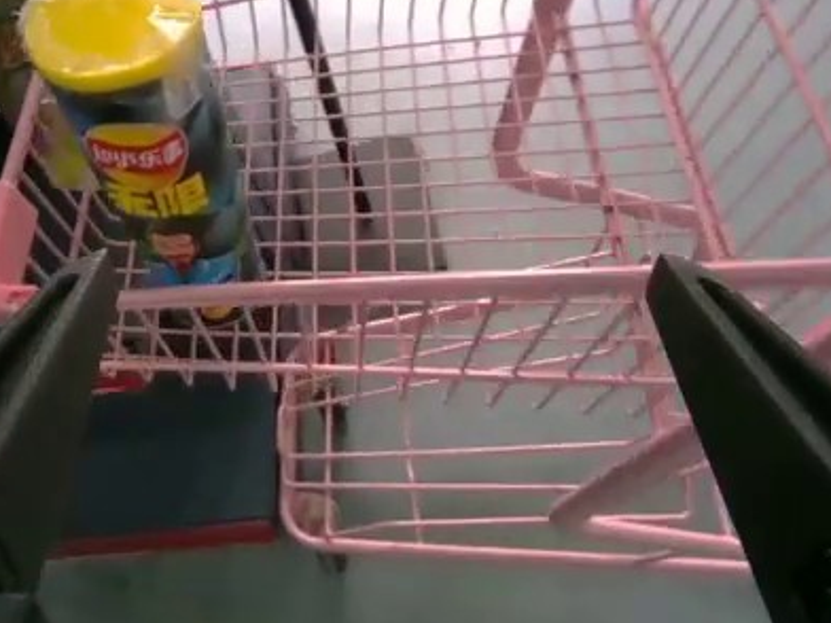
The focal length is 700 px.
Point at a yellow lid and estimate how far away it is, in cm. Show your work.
Location: (113, 24)
Edge pixels: (25, 51), (199, 3)
Size in the image = sqrt((199 - 25)^2 + (51 - 3)^2) = 180 px
Real size: about 6.7 cm
Depth = focal length * real size / size in the image = 700 * 6.7 / 180 = 26.1 cm
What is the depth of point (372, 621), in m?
0.92
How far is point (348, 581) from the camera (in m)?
0.94
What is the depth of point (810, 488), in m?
0.08
